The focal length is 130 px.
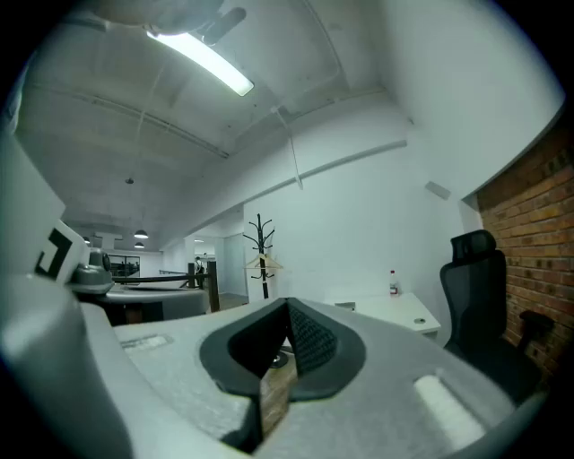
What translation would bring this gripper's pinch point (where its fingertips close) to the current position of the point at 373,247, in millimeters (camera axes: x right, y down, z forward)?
(799, 123, 1007)

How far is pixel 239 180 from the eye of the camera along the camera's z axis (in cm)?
231.3

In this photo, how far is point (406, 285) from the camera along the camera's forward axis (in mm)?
895

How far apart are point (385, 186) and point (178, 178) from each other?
500.3cm

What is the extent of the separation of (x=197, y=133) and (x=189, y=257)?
4.265m

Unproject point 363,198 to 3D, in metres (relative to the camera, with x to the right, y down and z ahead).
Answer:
(0.758, -0.298, 1.221)

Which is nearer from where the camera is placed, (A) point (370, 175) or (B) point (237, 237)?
(A) point (370, 175)

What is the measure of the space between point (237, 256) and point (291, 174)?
12.868ft

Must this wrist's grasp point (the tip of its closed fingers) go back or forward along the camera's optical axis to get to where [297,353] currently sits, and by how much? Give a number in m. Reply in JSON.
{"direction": "back", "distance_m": 0.024}

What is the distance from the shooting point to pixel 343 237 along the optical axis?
4.225 ft

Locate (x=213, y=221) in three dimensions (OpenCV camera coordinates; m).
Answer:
(-1.702, -0.158, 2.927)

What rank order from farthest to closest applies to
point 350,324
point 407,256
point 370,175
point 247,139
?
point 247,139 > point 370,175 > point 407,256 > point 350,324

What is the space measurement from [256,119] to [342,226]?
7.259ft

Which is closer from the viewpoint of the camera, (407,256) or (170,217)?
(407,256)

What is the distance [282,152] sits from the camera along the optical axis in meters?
1.833

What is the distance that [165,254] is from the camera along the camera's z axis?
17.719ft

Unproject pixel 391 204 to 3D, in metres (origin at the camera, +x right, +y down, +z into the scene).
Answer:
(0.968, -0.222, 1.067)

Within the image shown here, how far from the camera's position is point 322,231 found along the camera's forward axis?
1415 millimetres

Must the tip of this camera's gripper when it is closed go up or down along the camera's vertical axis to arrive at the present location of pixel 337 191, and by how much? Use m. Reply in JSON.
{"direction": "up", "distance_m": 0.454}

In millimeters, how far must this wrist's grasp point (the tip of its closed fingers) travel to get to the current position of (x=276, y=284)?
1667

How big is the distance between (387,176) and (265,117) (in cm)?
202.3

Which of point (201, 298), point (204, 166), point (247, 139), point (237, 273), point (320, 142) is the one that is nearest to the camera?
point (201, 298)

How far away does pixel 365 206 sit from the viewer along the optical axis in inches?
47.38

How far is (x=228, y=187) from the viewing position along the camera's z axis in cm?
249.0

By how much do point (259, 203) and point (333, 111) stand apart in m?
1.683

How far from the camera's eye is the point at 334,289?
4.106 feet

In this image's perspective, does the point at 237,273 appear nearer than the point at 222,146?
No
